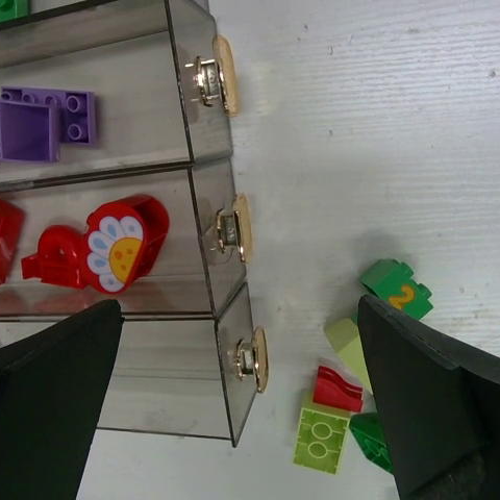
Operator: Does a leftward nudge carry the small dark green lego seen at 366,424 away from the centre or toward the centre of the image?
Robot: toward the centre
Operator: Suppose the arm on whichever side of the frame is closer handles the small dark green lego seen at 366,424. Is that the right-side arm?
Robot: yes
